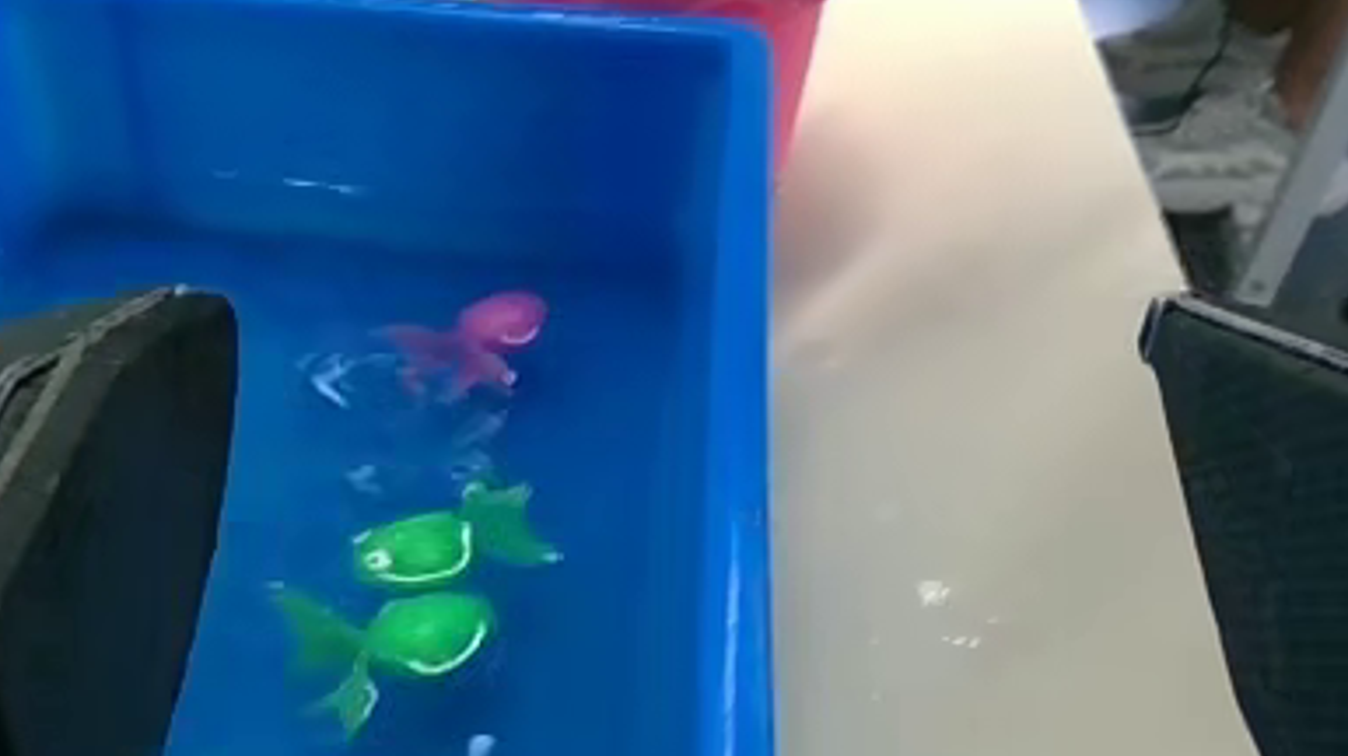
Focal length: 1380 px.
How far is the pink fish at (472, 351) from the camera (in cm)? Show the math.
Physical size ≈ 3.5 cm
Edge pixels: (403, 373), (540, 330)
Size in pixels = √((540 - 403)² + (373 - 330)²) = 144 px
Depth = focal length · physical size / size in pixels = 1380 · 3.5 / 144 = 33.5 cm
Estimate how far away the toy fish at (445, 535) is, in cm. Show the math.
Physical size ≈ 3.5 cm
Edge pixels: (355, 553), (527, 520)
Size in pixels = √((527 - 355)² + (553 - 520)²) = 175 px
Depth = focal length · physical size / size in pixels = 1380 · 3.5 / 175 = 27.6 cm
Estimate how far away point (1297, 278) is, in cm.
154.2
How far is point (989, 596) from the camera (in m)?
0.298
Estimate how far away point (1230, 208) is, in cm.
153.7
